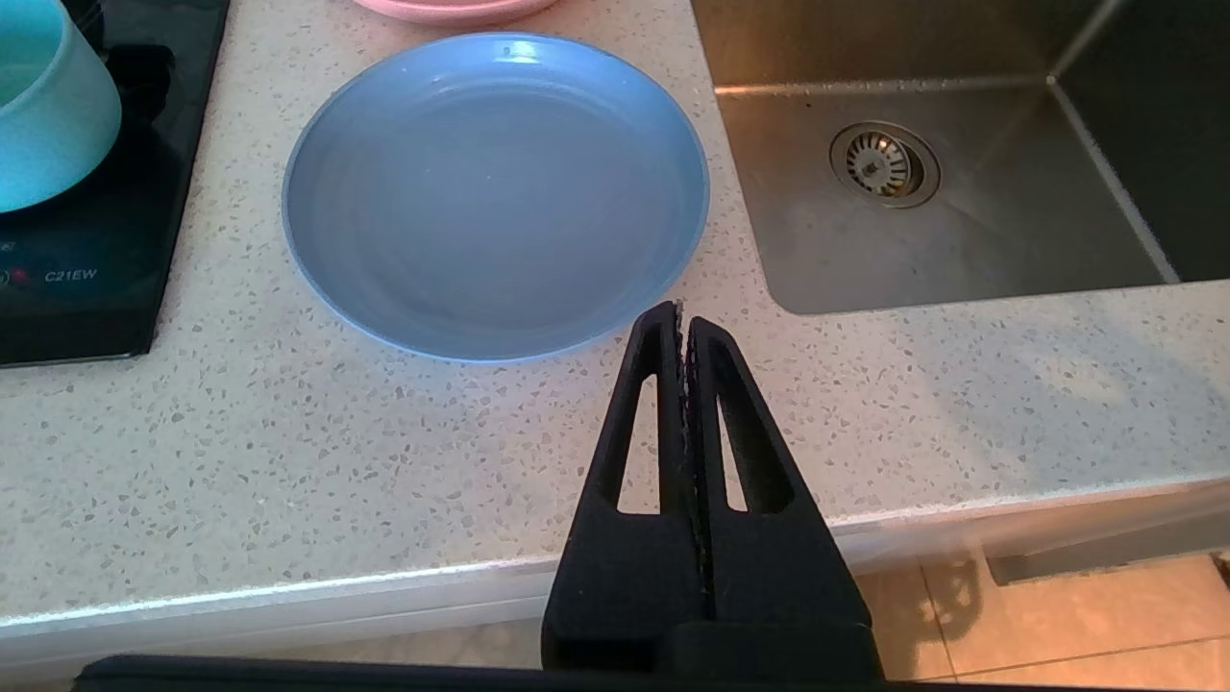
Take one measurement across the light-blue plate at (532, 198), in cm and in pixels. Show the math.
Physical span ≈ 19.2 cm
Opposite edges: (282, 198), (708, 198)
Span in the image = 708 − 282 = 426 px
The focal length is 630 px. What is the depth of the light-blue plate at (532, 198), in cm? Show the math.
Depth = focal length × physical span ÷ span in the image = 630 × 19.2 ÷ 426 = 28.4 cm
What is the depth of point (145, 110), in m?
0.313
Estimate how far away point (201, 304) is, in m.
0.269
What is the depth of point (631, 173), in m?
0.312
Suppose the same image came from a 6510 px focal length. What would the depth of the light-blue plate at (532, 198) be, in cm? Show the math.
Depth = focal length × physical span ÷ span in the image = 6510 × 19.2 ÷ 426 = 293.4 cm
